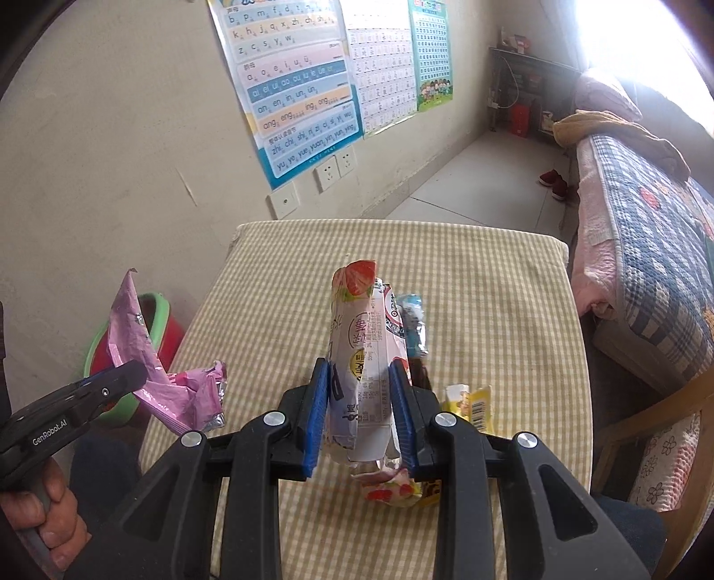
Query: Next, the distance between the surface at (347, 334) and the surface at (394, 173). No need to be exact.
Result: ~1.11 m.
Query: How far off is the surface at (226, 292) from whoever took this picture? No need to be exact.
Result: ~0.39 m.
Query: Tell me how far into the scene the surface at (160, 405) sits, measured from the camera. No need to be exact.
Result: ~0.14 m.
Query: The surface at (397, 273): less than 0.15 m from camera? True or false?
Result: False.
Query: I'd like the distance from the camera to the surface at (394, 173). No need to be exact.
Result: ~1.07 m.
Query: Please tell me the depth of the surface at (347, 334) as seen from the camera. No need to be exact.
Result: ~0.12 m.
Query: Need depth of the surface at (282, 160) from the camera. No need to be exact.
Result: ~0.64 m.
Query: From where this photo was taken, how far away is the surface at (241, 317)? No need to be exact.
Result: ~0.35 m.
